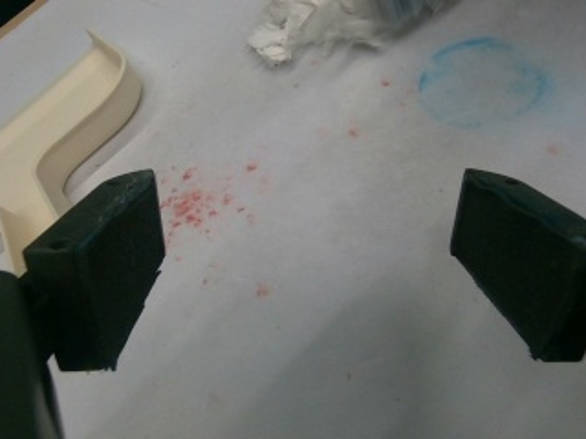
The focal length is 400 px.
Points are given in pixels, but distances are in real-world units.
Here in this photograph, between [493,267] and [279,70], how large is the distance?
15.0 centimetres

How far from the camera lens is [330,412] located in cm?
11.4

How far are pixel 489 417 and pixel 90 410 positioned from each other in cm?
12.8

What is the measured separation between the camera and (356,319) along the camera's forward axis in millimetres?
125

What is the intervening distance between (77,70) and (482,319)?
10.97 inches

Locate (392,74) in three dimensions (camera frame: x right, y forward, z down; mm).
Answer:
(43, 173, -63)

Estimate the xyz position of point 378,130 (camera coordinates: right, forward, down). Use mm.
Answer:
(34, 160, -36)

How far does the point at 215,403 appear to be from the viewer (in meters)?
0.125

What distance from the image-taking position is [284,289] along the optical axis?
0.138 m

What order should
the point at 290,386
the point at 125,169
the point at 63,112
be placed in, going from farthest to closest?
the point at 63,112 → the point at 125,169 → the point at 290,386

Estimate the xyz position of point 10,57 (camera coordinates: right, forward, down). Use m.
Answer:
(-0.234, 0.320, -0.134)

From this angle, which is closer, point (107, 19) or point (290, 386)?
point (290, 386)

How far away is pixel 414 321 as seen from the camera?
11.9cm

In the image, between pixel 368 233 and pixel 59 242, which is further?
pixel 368 233

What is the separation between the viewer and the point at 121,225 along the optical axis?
0.270ft

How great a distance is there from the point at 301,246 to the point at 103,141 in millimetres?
135

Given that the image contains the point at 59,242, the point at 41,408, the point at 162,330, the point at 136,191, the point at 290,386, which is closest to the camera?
the point at 41,408

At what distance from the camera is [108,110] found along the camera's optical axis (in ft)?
0.674

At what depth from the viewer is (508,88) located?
0.150 metres

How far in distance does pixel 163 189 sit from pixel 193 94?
6.2cm

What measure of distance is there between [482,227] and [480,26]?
0.124 metres

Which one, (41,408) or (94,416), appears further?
(94,416)

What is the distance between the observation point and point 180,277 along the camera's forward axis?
0.505ft
